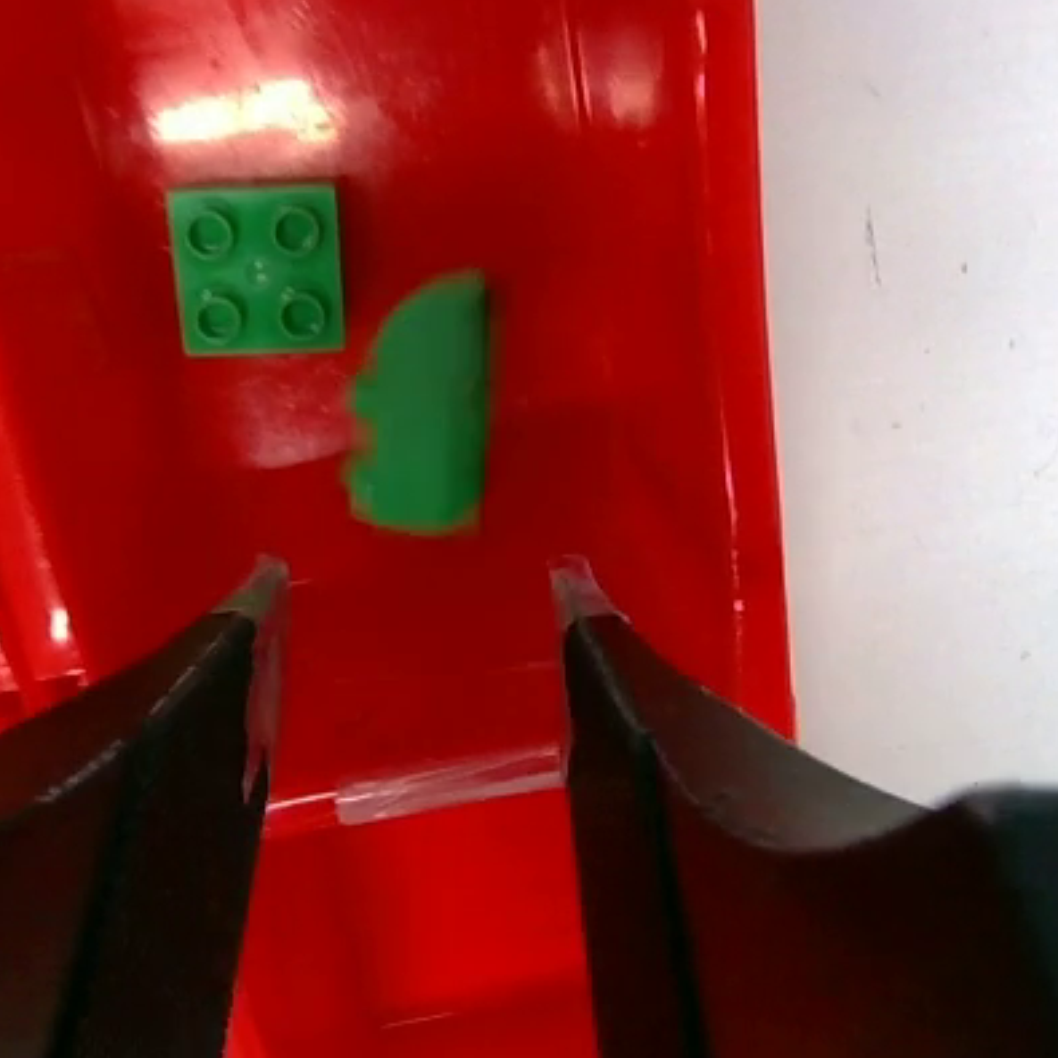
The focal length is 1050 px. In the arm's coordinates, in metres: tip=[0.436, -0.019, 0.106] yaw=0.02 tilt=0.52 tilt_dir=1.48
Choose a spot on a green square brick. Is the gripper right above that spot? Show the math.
Green square brick: pixel (258, 269)
Where the gripper would land: (413, 428)
Error right in the picture: about -0.029 m
Error up in the picture: about 0.035 m
Picture right, in the arm's axes = (cos(yaw), sin(yaw)) = (cos(0.02), sin(0.02)) = (1.000, 0.020)
Picture up, in the arm's axes = (-sin(yaw), cos(yaw)) = (-0.020, 1.000)
Move = error right * picture right + error up * picture up = -0.029 * (1.000, 0.020) + 0.035 * (-0.020, 1.000) = (-0.030, 0.034) m
Goal = tip + move = (0.436, -0.019) + (-0.030, 0.034) = (0.406, 0.015) m
Distance to move = sqrt((-0.030)^2 + 0.034^2) = 0.045 m
Lined up (within 0.02 m)? 0.045 >= 0.02, so no
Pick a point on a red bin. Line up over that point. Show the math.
Red bin: pixel (652, 220)
Where the gripper would land: (413, 428)
Error right in the picture: about 0.040 m
Error up in the picture: about 0.046 m
Picture right, in the arm's axes = (cos(yaw), sin(yaw)) = (cos(0.02), sin(0.02)) = (1.000, 0.020)
Picture up, in the arm's axes = (-sin(yaw), cos(yaw)) = (-0.020, 1.000)
Move = error right * picture right + error up * picture up = 0.040 * (1.000, 0.020) + 0.046 * (-0.020, 1.000) = (0.039, 0.047) m
Goal = tip + move = (0.436, -0.019) + (0.039, 0.047) = (0.475, 0.028) m
Distance to move = sqrt(0.039^2 + 0.047^2) = 0.061 m
Lined up already (within 0.02 m)? 0.061 >= 0.02, so no
